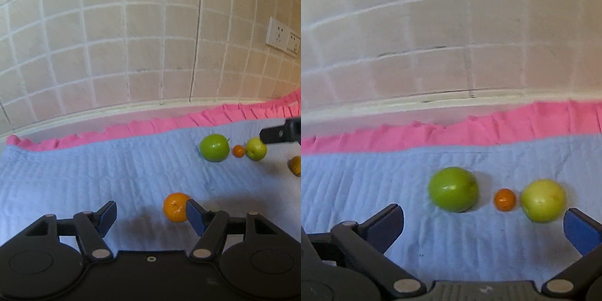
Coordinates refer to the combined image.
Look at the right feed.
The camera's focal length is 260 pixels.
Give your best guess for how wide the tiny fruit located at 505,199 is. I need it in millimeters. 24 mm
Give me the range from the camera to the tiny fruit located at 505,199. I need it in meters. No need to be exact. 0.27 m
